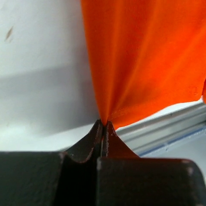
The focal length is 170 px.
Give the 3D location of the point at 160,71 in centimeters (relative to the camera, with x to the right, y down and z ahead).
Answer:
(4.8, -2.6, 13.9)

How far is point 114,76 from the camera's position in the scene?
0.124 metres

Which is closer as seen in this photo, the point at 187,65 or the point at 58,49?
the point at 58,49

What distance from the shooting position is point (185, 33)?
12.3 cm

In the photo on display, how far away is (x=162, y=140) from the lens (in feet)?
0.794

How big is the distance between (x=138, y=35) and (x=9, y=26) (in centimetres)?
7.3

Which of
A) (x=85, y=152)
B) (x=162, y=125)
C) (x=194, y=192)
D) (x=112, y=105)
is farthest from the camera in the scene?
(x=162, y=125)

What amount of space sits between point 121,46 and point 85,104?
53 mm

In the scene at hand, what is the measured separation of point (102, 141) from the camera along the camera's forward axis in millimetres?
99

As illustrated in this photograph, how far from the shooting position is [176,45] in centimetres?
12.8

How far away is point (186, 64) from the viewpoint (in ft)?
0.473

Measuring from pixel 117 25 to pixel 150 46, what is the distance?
3.2cm

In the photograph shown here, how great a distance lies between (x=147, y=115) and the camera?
0.533 ft

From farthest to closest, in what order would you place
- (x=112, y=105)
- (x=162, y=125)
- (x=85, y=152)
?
(x=162, y=125) → (x=112, y=105) → (x=85, y=152)

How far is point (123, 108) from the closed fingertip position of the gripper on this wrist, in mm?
21

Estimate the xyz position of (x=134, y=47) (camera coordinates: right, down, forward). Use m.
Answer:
(0.022, -0.038, 0.114)

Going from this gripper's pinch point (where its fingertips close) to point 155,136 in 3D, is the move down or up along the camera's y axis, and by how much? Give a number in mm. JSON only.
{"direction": "down", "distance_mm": 27}

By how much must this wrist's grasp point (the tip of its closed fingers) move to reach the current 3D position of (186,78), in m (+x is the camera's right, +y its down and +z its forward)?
(0.077, -0.042, 0.004)

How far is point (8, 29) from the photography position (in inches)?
3.24

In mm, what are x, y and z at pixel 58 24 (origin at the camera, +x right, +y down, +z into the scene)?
(-23, -41, 89)

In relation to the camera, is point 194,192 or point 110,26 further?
point 110,26

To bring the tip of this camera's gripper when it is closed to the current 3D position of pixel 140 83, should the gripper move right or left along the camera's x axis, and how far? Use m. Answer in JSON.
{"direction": "right", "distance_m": 0.030}

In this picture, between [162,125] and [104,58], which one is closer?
[104,58]

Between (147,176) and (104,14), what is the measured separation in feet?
0.292

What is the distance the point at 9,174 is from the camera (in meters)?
0.032

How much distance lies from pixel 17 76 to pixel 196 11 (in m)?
0.125

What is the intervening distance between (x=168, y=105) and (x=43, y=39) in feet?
0.417
